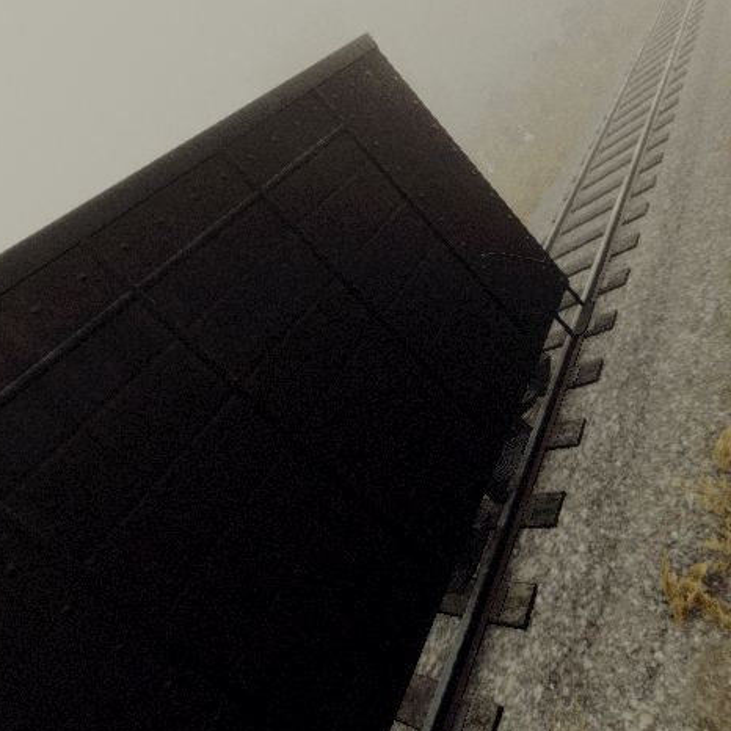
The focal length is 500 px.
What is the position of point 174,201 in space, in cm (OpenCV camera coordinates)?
(-135, -117, 344)

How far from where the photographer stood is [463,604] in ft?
17.1

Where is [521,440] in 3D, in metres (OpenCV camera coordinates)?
(1.71, 0.80, 5.62)

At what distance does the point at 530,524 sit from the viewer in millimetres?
5343

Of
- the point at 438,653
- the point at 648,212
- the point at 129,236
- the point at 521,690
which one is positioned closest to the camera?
the point at 129,236

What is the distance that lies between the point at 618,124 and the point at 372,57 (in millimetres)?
11349

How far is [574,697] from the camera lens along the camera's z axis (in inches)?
158

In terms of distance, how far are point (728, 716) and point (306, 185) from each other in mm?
4735

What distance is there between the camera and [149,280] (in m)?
3.16

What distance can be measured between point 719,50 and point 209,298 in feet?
51.6

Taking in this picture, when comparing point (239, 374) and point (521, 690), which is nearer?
point (239, 374)

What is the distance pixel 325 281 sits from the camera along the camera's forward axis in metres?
4.02

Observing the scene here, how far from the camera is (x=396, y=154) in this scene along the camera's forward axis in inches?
195

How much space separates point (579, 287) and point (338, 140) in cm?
556

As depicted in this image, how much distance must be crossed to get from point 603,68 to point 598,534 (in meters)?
24.3

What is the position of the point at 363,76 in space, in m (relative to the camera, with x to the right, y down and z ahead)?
(-0.03, -2.99, 5.00)

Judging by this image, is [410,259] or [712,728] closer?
[712,728]

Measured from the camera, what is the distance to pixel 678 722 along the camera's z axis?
347 cm

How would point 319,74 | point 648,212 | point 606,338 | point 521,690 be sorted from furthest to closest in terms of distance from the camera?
1. point 648,212
2. point 606,338
3. point 319,74
4. point 521,690

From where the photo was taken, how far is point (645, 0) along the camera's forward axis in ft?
77.7

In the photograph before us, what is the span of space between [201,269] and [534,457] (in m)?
4.36

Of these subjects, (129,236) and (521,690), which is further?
(521,690)

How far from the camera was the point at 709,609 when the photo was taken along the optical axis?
12.3ft
